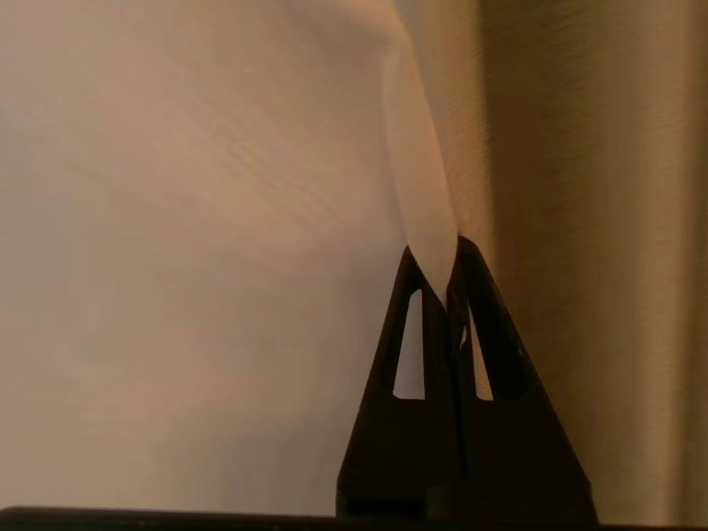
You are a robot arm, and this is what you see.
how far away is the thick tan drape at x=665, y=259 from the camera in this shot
15 cm.
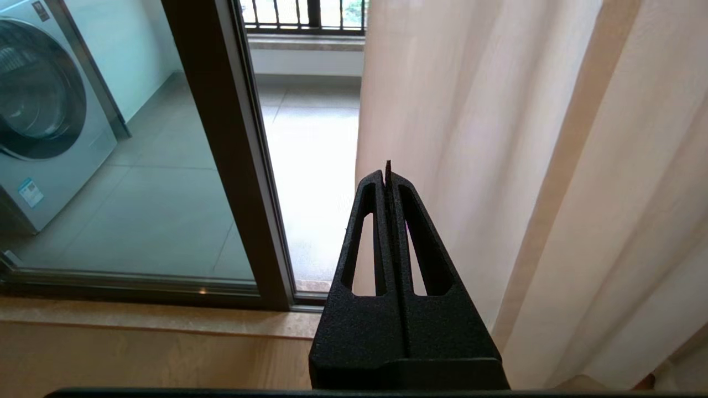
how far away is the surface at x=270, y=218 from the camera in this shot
90 cm.
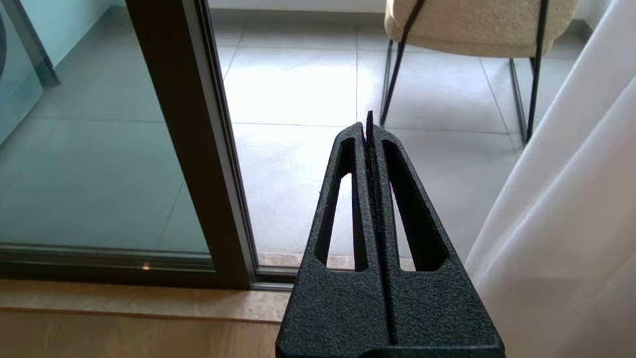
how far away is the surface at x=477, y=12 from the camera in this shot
131 cm.
